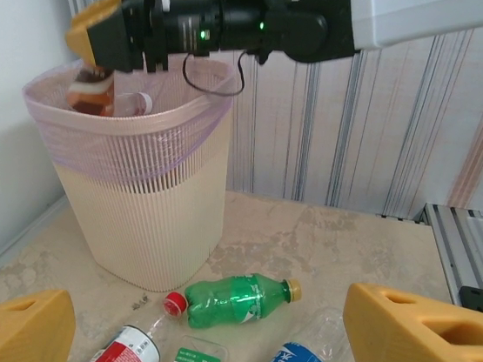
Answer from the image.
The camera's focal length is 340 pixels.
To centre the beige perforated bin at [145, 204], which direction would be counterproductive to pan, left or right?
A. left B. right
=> B
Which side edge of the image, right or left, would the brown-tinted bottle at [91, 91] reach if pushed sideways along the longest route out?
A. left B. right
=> B
